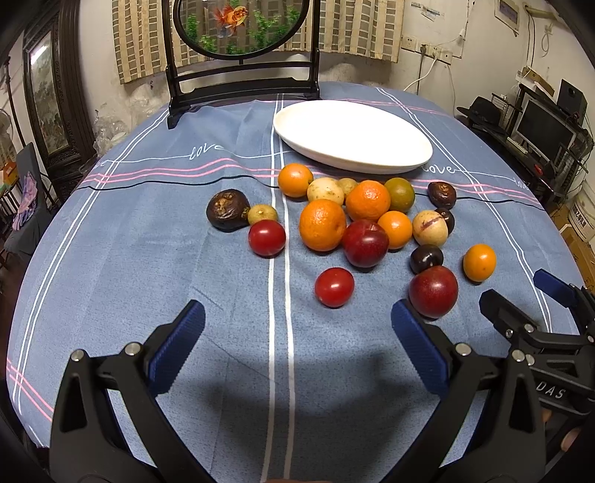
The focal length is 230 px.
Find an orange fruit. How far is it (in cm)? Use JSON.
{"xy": [323, 220], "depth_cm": 18.2}
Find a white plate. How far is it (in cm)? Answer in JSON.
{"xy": [352, 136], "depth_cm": 34.9}
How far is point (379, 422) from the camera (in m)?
0.107
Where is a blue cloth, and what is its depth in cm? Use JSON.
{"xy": [118, 262], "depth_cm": 18.5}
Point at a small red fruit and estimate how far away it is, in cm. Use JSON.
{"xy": [333, 285], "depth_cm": 15.6}
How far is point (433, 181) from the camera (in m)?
0.279
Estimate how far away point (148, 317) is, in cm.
15.2
